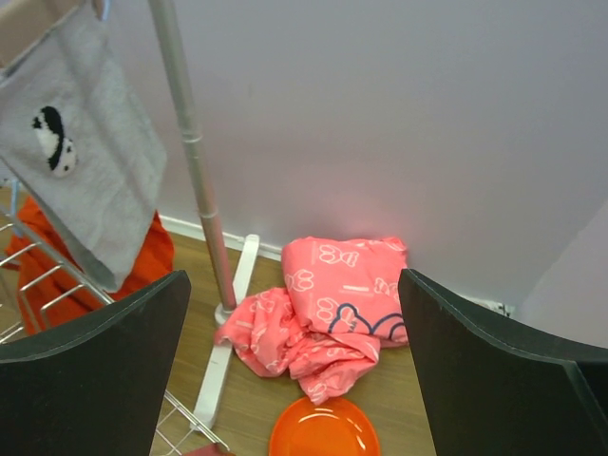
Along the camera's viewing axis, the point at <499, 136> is 51.1 centimetres out.
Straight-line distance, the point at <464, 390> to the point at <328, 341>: 51.3 centimetres.
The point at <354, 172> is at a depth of 61.7 centimetres.
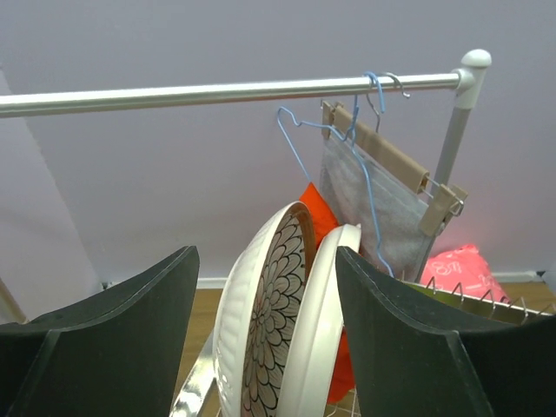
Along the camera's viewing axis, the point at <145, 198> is 71.6 centimetres out.
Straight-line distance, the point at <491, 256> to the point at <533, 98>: 42.4 centimetres.
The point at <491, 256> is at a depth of 88.4 centimetres.
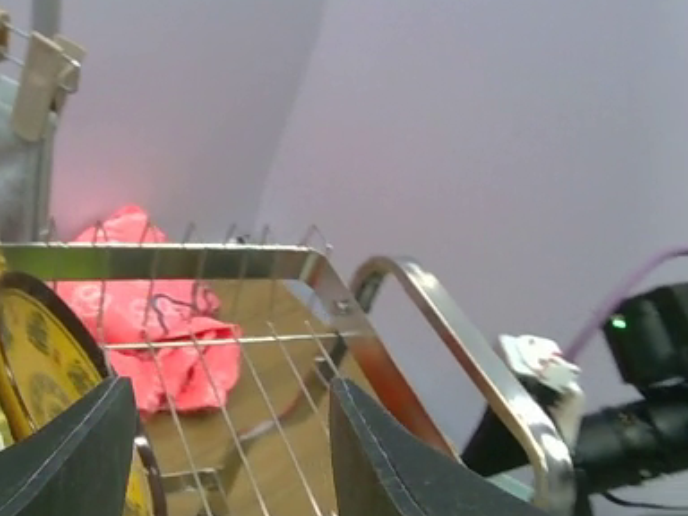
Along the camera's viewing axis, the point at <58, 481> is 8.9 centimetres out.
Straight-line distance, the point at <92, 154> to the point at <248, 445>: 40.4 centimetres.
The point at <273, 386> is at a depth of 90.8 centimetres.
